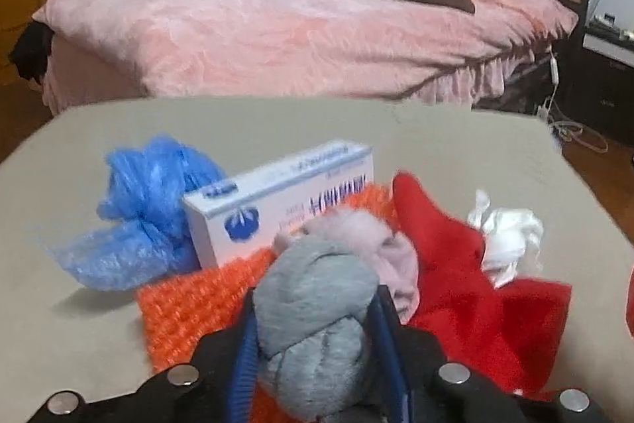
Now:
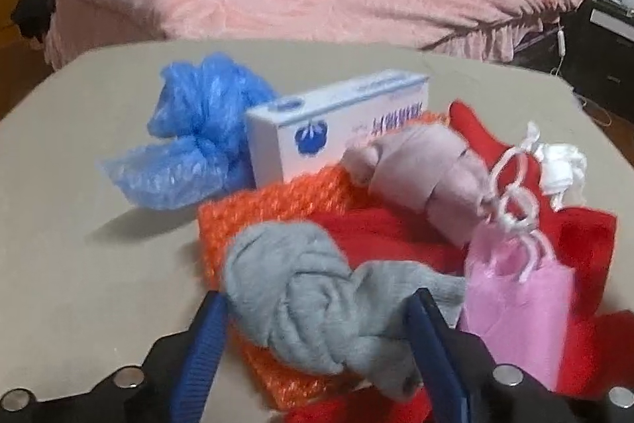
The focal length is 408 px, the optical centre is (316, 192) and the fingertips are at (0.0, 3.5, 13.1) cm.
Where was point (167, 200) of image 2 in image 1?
[116, 282]
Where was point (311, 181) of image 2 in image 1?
[240, 268]
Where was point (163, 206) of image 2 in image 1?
[112, 288]
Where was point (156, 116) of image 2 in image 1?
[103, 201]
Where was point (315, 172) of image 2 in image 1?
[247, 257]
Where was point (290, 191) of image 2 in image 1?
[220, 278]
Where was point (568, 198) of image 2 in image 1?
[522, 266]
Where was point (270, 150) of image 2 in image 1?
[203, 237]
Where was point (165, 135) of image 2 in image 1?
[114, 218]
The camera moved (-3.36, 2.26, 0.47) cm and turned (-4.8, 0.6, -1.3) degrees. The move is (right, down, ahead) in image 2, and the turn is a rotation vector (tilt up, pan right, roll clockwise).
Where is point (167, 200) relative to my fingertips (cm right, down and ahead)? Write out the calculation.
Same point in image 1: (116, 282)
Lens distortion: too large to triangulate
Estimated depth ≈ 17.4 cm
Right of the camera ≈ -6.7 cm
Down from the camera ≈ 0.3 cm
Offset = (right, down, depth) − fingertips = (-6.7, 0.3, 17.4) − (0.0, 3.5, 13.1) = (-6.7, -3.2, 4.3) cm
Between the fingers? no
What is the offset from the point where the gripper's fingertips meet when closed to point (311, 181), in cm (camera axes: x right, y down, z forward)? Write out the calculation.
Same point in image 1: (240, 268)
Lens distortion: small
With the camera's turn undone = (240, 268) rotated by (4.8, -0.6, 1.3) degrees = (235, 231)
Shift in x = 235 − 311 = -76 px
Pixels from centre = 235 − 316 = -81 px
Depth = (focal length × move right − pixels from centre × move ahead) / shift = (408 × (-3.36) − (-81) × 0.47) / (-76) = (-1370.88 − (-38.07)) / (-76) = -1332.81 / (-76) = 17.5 cm
Right of the camera = (x − centre x) × depth / focal length = (311 − 316) × 17.5 / 408 = -0.2 cm
Down from the camera = (y − centre y) × depth / focal length = (181 − 192) × 17.5 / 408 = -0.5 cm
Offset = (right, down, depth) − fingertips = (-0.2, -0.5, 17.5) − (0.0, 3.5, 13.1) = (-0.2, -4.0, 4.4) cm
Between the fingers? no
